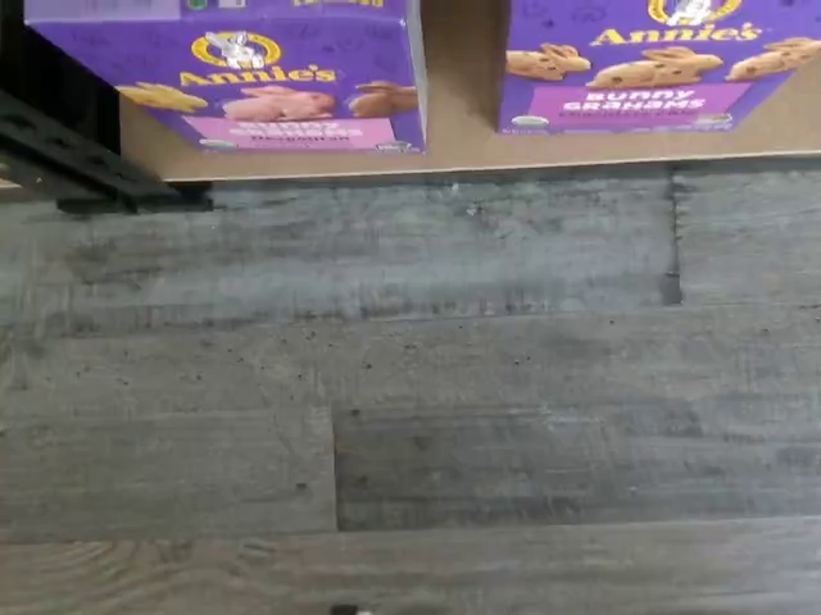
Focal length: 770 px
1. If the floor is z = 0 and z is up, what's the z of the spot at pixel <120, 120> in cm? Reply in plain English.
Its height is 7 cm.
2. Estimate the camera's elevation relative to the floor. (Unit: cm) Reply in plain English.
It's 53 cm up.
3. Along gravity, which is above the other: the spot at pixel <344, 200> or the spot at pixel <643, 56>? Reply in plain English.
The spot at pixel <643, 56> is higher.
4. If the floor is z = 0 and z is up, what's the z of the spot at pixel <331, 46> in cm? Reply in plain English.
It's 24 cm up.
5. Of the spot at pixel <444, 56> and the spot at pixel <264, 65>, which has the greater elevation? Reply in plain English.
The spot at pixel <264, 65> is higher.
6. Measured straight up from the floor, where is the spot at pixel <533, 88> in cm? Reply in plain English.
Its height is 15 cm.
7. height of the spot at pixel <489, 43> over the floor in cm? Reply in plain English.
Its height is 7 cm.
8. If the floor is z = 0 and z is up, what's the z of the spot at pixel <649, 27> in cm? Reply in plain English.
Its height is 22 cm.
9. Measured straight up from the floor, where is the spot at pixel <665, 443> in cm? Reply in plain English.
Its height is 0 cm.
